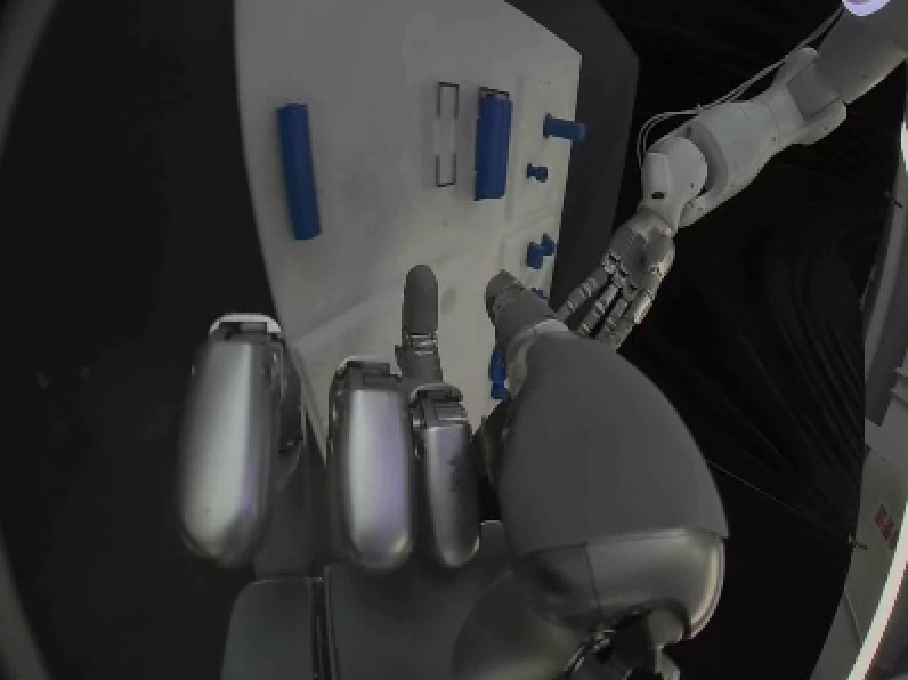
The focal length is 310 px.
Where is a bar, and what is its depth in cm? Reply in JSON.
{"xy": [300, 170], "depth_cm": 11.5}
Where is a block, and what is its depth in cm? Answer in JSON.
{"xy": [489, 142], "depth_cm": 20.1}
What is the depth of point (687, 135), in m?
0.361
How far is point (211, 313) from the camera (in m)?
0.112
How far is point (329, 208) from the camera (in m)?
0.149
